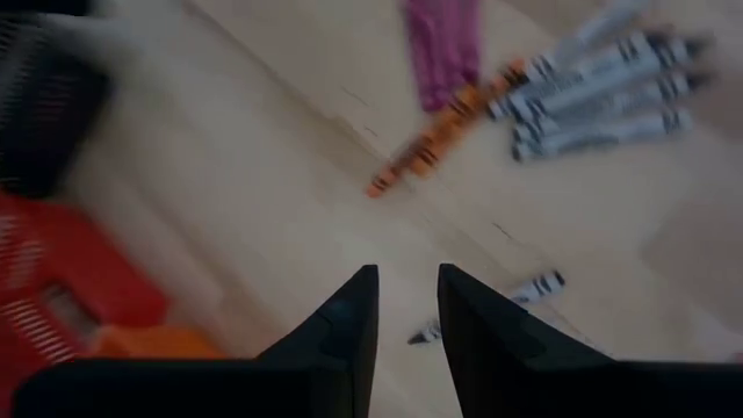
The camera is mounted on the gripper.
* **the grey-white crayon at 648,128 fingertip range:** 15.5 centimeters
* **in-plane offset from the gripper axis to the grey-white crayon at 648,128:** 12.3 centimeters right / 2.9 centimeters up
